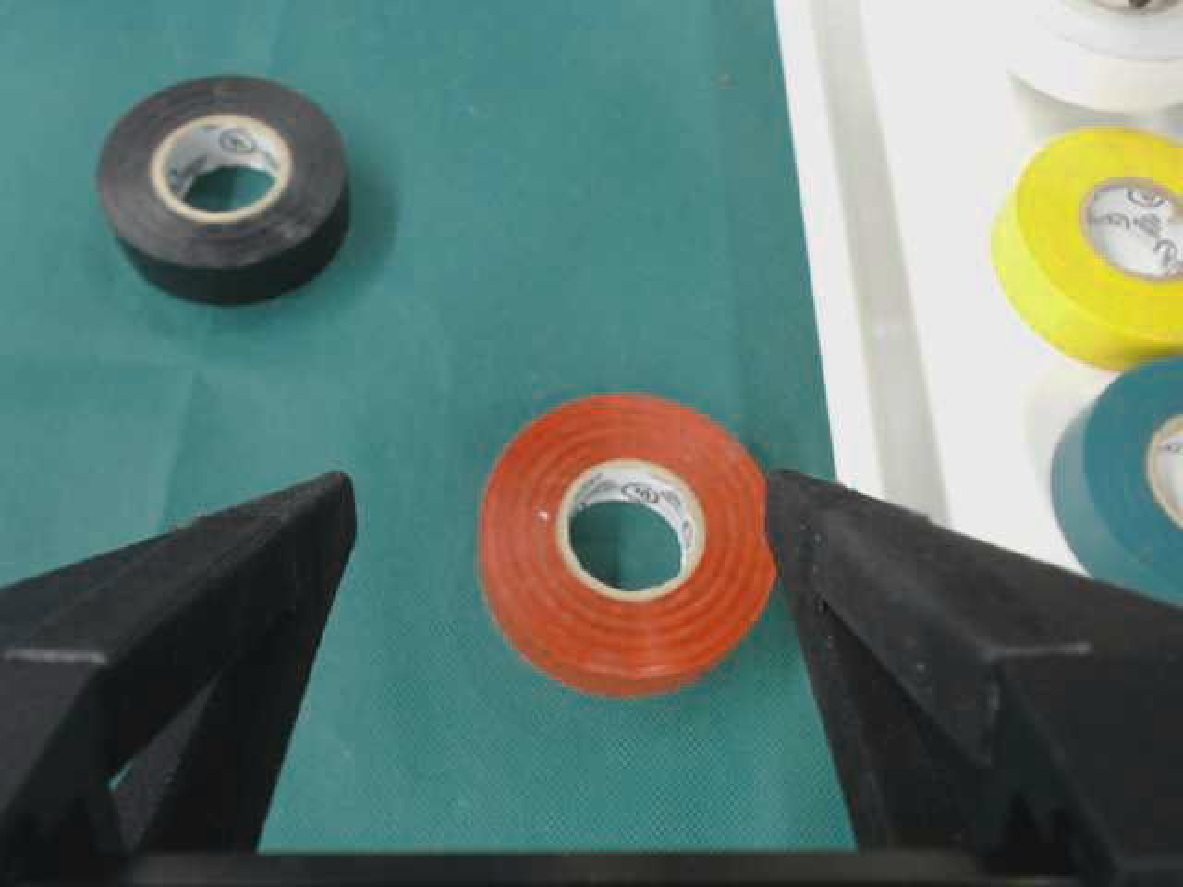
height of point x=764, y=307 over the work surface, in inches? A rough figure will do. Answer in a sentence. It's 0 inches up.
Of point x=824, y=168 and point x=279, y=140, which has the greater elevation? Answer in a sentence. It's point x=824, y=168.
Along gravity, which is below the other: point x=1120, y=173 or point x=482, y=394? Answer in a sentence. Point x=482, y=394 is lower.
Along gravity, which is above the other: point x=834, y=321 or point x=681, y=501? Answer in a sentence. Point x=834, y=321 is higher.
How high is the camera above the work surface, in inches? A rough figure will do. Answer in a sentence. It's 11 inches up.
